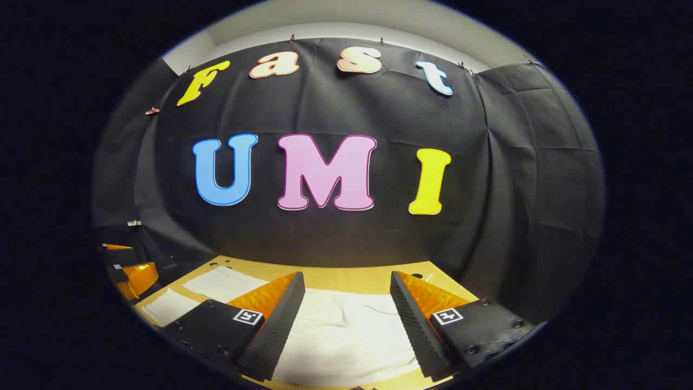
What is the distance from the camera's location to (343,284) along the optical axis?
58.5cm

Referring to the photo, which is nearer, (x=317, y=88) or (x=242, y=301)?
(x=242, y=301)

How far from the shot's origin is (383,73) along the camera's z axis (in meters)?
0.514

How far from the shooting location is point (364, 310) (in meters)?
0.423

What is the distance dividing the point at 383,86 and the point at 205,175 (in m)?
0.809

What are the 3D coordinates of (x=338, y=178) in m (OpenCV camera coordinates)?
(-0.029, -0.084, 0.610)

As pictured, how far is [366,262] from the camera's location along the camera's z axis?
713 millimetres

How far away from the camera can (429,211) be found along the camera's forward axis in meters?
0.672

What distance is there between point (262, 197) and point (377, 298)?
1.880ft

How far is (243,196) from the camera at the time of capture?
58.1 cm

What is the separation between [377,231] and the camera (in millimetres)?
676

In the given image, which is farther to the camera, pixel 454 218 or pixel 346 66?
pixel 454 218

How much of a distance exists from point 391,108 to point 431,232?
61.1 cm

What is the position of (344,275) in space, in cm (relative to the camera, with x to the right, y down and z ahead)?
(-0.9, 35.3, 65.4)

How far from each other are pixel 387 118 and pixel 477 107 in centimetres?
55.6

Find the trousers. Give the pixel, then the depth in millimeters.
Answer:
(346, 325), 347 millimeters

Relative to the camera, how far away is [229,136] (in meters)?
0.524

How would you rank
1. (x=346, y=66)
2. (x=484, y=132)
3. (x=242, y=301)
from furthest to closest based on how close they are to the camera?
(x=484, y=132) → (x=346, y=66) → (x=242, y=301)
